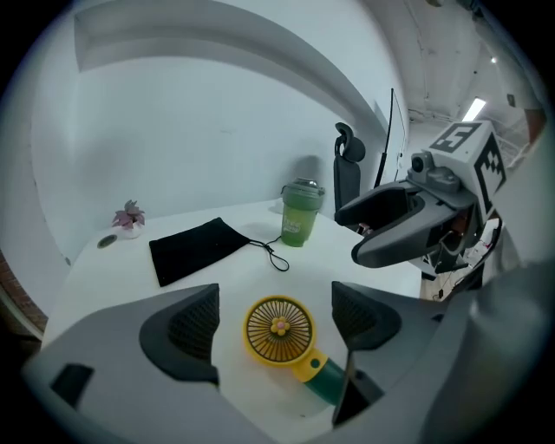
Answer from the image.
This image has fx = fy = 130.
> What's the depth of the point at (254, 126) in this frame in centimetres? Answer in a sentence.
The depth at the point at (254, 126) is 47.8 cm.
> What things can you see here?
A small handheld fan, a black pouch, a green cup, a small plant, an office chair and some gripper jaws are in view.
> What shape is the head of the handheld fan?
The fan's head is round.
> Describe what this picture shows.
A gripper's open jaws are over a white table holding a yellow and green handheld fan, a black drawstring pouch, a green cup and a small plant, with another gripper off to the right.
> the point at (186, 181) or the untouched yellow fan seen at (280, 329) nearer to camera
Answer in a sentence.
Comparing how far the point at (186, 181) and the untouched yellow fan seen at (280, 329) are from the camera, the nearer is the untouched yellow fan seen at (280, 329).
